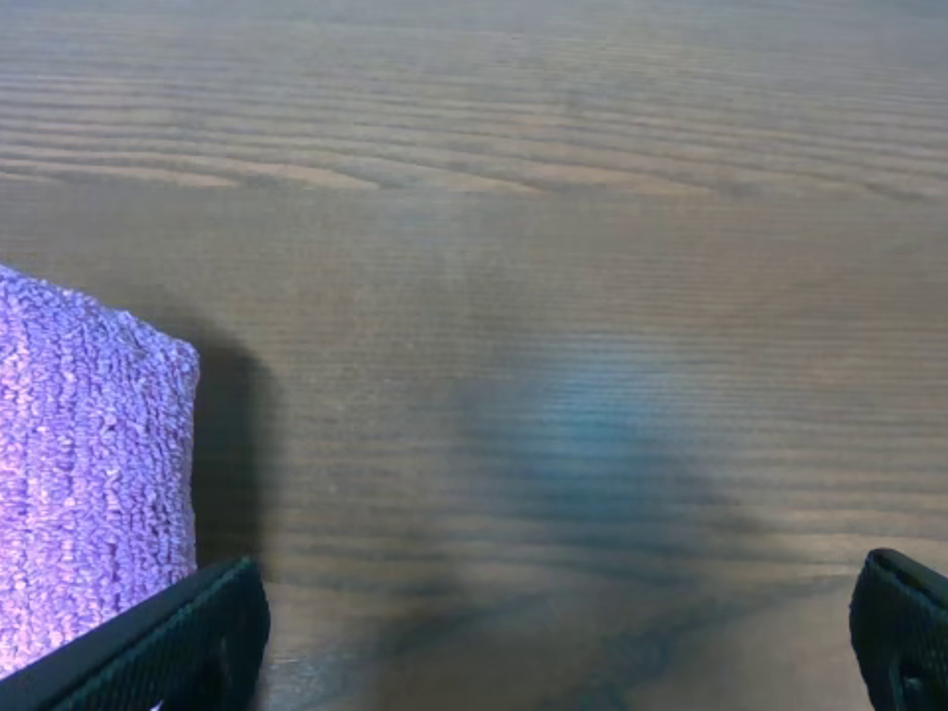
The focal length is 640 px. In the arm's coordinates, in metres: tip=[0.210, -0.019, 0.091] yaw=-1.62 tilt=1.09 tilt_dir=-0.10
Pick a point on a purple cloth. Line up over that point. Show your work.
Purple cloth: at (54, 384)
Going straight down, the gripper lands at: (506, 693)
Offset right in the image ≈ -0.104 m
Offset up in the image ≈ 0.048 m
Image right, in the arm's axes = (cos(yaw), sin(yaw)) = (cos(-1.62), sin(-1.62)) = (-0.049, -0.999)
Image up, in the arm's axes = (-sin(yaw), cos(yaw)) = (0.999, -0.049)
Move = offset right × image right + offset up × image up = -0.104 × (-0.049, -0.999) + 0.048 × (0.999, -0.049) = (0.053, 0.102) m
Goal = tip + move = (0.210, -0.019) + (0.053, 0.102) = (0.263, 0.083) m
Length of the move = √(0.053² + 0.102²) = 0.115 m
Lined up to begin with (within 0.02 m)? 0.115 ≥ 0.02, so no
